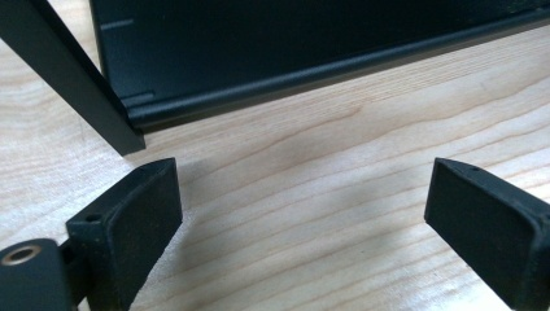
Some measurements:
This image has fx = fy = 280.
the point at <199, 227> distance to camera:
125 millimetres
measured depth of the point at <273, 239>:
125 millimetres
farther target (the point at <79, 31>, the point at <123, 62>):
The point at <79, 31>
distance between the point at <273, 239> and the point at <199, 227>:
33 millimetres
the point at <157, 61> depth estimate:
141 millimetres
